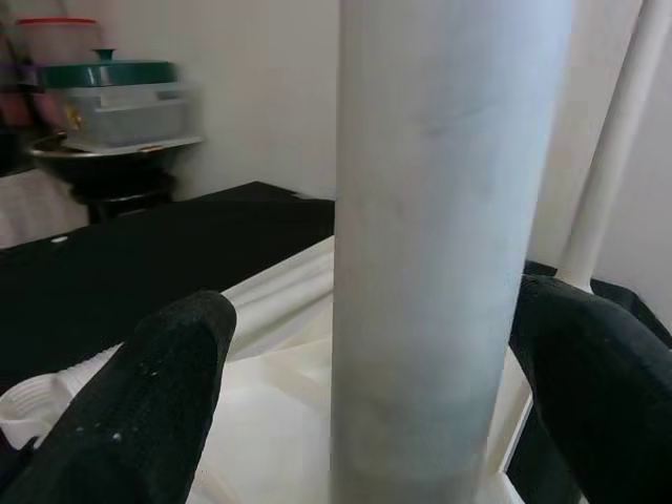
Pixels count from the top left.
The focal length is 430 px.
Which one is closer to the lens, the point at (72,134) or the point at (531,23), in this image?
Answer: the point at (531,23)
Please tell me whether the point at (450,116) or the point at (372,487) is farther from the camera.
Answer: the point at (372,487)
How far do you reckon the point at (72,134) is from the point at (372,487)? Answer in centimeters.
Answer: approx. 110.9 cm
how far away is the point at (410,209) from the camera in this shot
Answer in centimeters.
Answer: approx. 6.6 cm
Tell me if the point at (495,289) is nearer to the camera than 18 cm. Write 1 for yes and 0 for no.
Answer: 1
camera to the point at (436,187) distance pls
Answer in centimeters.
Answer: approx. 6.5 cm
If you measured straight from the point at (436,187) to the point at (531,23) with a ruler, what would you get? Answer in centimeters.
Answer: approx. 2.6 cm
